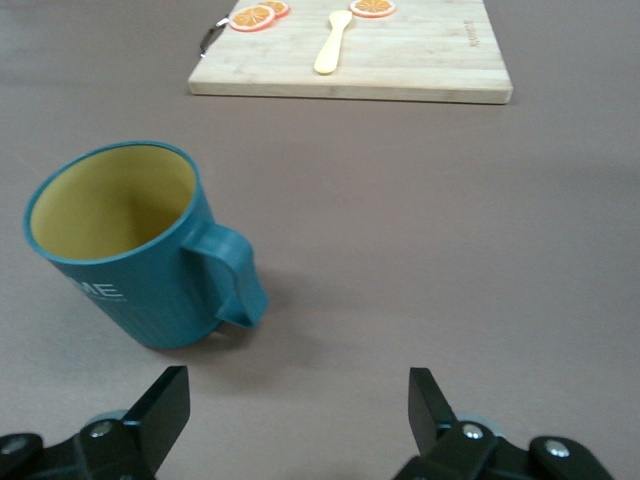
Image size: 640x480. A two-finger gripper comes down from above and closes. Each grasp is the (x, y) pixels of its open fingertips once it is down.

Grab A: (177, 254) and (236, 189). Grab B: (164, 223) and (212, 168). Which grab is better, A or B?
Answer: B

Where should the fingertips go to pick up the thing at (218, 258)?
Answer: [[90, 311], [216, 192]]

